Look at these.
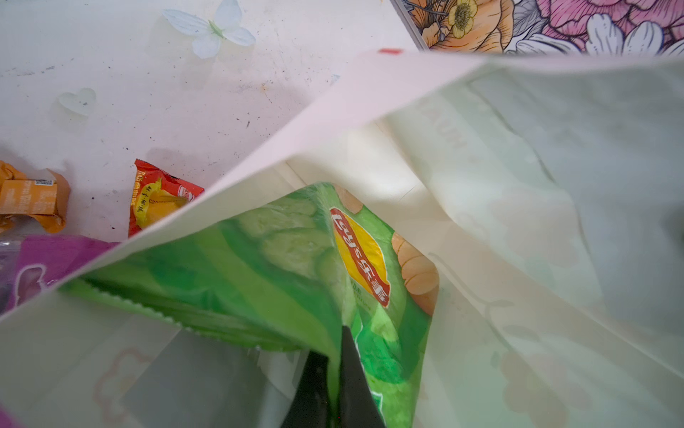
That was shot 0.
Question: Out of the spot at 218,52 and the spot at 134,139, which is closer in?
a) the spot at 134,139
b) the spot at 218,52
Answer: a

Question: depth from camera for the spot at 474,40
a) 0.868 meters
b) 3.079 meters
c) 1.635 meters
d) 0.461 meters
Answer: d

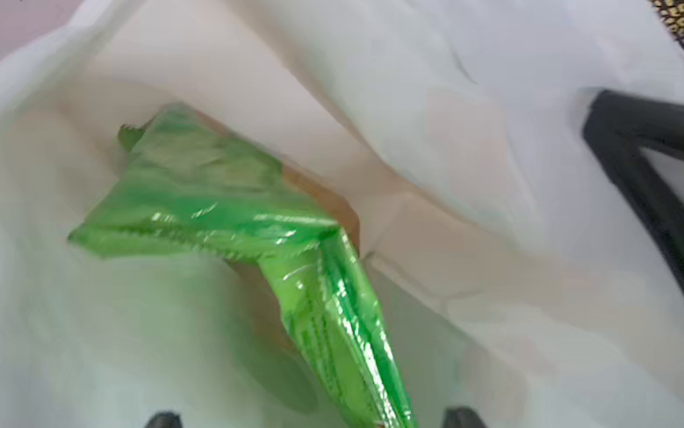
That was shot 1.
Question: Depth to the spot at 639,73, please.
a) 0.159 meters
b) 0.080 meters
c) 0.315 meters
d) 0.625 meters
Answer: a

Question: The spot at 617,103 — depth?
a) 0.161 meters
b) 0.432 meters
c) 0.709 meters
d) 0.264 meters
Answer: a

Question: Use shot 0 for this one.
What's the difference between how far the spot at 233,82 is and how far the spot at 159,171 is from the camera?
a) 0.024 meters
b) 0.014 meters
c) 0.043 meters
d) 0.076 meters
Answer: d

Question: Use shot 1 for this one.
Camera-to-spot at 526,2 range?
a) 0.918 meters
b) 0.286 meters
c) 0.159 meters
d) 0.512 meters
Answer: c

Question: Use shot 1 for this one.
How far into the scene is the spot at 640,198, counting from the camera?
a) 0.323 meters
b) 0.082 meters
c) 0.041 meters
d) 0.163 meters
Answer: d

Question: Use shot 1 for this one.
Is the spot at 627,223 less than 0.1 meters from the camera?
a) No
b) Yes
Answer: a

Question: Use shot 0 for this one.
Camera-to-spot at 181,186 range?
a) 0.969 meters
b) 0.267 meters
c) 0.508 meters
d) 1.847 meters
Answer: b

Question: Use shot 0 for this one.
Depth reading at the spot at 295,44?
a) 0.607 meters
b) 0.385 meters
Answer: b

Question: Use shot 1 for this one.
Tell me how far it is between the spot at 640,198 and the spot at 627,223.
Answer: 0.017 meters

